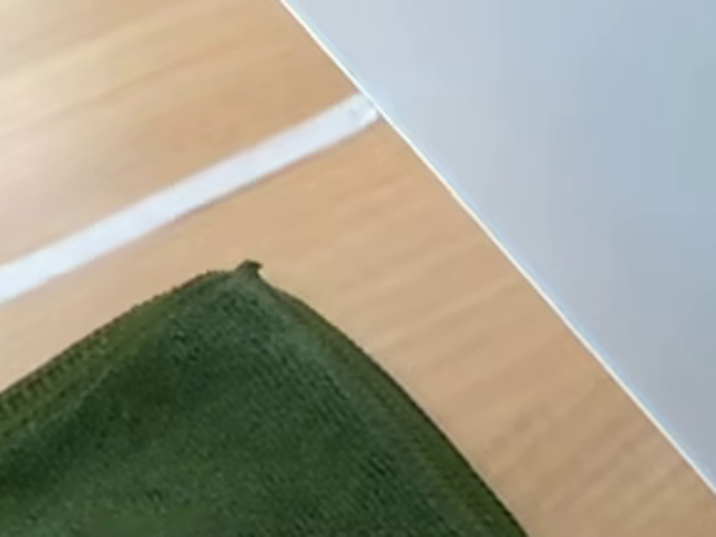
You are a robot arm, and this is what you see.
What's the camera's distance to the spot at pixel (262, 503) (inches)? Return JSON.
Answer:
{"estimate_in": 8.5}
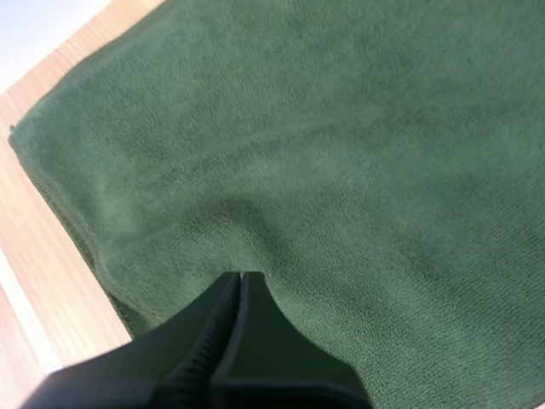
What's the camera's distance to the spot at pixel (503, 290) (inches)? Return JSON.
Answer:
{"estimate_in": 7.4}
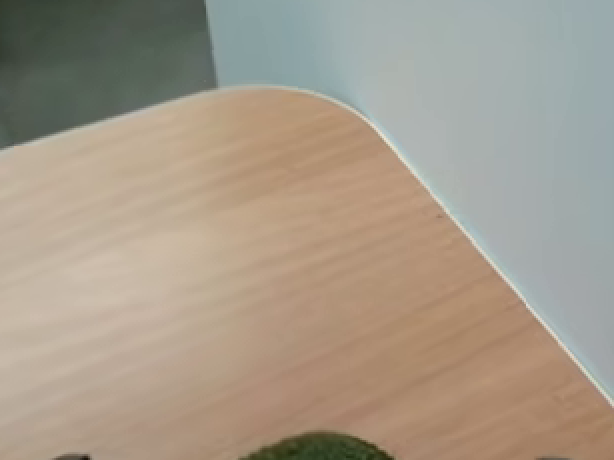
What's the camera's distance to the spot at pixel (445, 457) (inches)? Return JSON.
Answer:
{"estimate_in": 7.6}
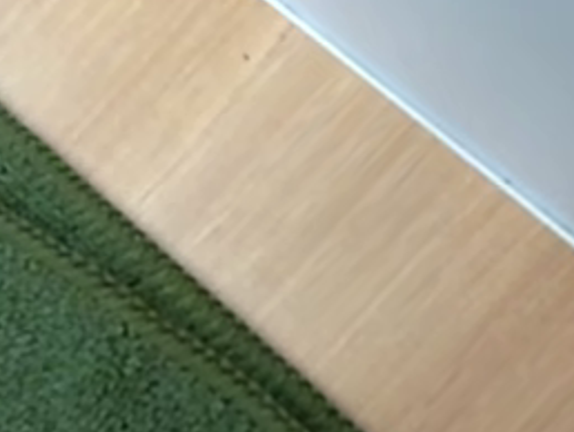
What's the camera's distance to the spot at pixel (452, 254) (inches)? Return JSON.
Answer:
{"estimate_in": 5.1}
